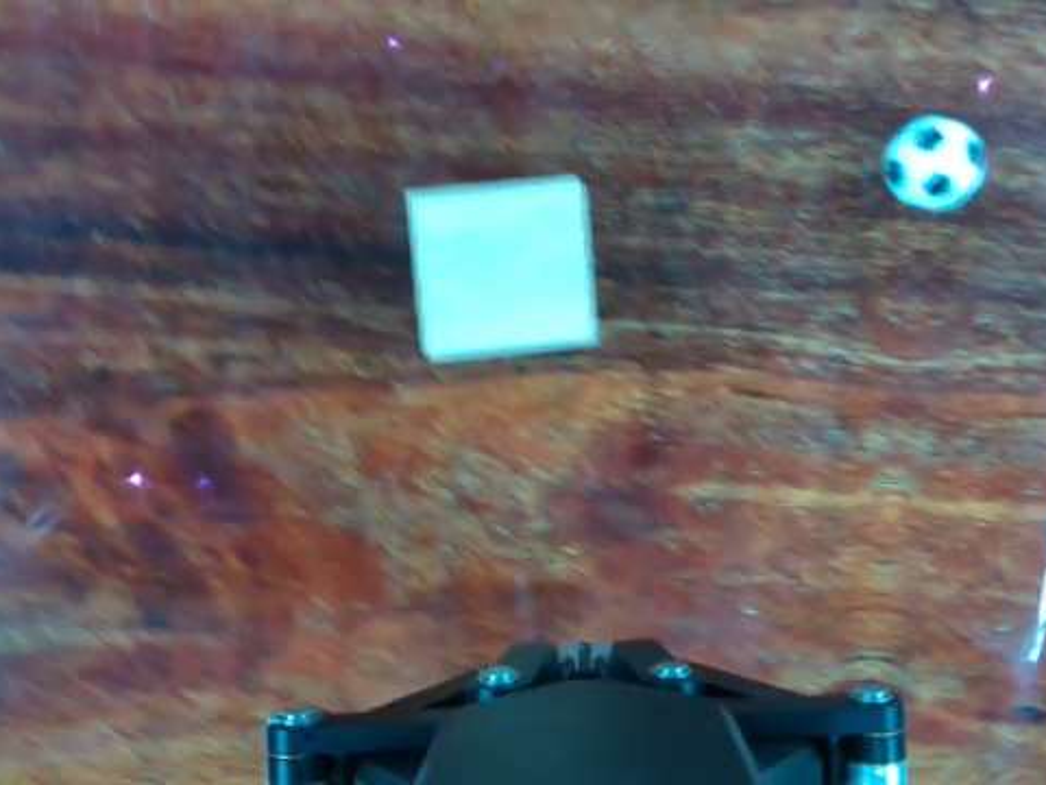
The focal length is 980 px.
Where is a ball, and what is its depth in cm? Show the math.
Pixel: (935, 153)
Edges: (934, 116), (934, 210)
Span in pixels = 210 - 116 = 94 px
Actual span ≈ 3.6 cm
Distance from the camera = focal length · actual span / span in pixels = 980 · 3.6 / 94 = 37.5 cm
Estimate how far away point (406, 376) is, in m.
0.409
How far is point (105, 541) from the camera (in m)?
0.407
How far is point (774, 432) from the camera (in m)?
0.421
